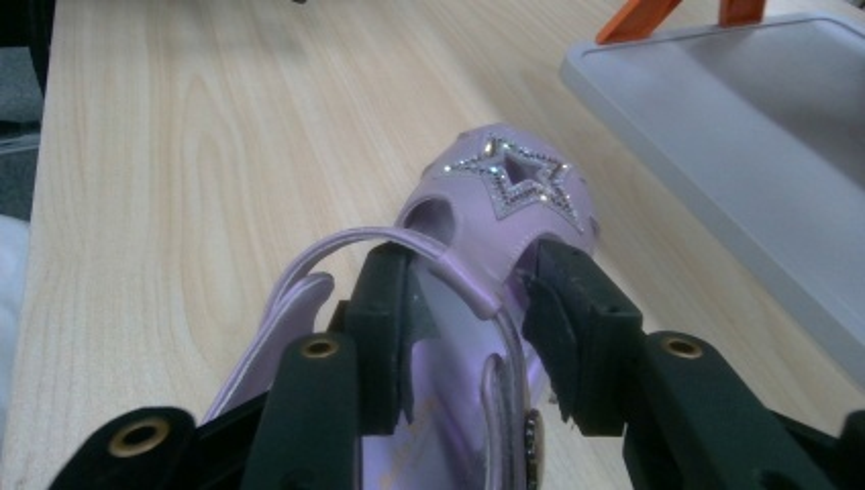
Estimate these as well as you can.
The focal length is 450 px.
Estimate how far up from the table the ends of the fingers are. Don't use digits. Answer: Forty-nine millimetres.
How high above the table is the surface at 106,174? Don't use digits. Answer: Zero millimetres.
